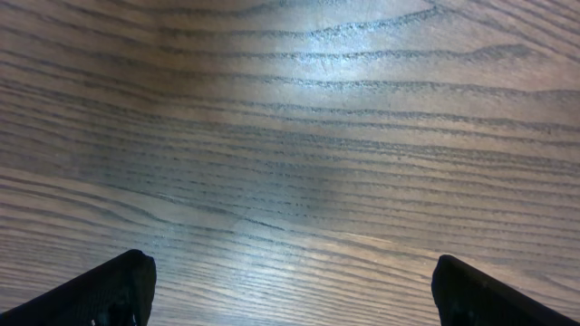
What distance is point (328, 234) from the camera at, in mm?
166 mm
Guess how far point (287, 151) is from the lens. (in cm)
14.5 cm
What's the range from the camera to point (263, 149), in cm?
14.3 cm
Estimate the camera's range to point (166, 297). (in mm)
169 mm
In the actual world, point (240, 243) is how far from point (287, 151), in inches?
2.3 in
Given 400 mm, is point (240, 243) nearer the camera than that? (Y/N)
Y
